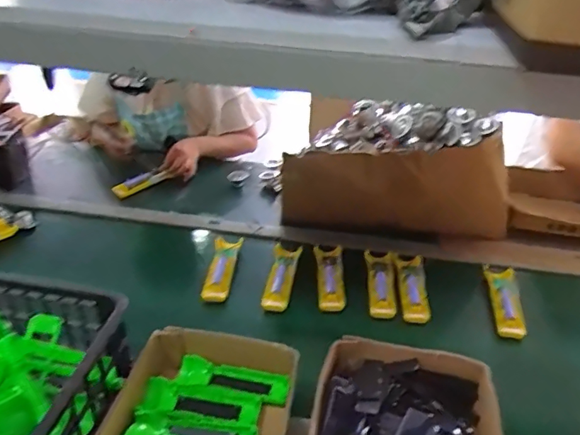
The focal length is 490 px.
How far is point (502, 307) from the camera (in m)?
0.90
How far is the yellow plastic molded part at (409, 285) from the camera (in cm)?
93.2
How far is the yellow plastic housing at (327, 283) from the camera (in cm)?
93.7
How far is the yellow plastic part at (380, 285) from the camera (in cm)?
93.4
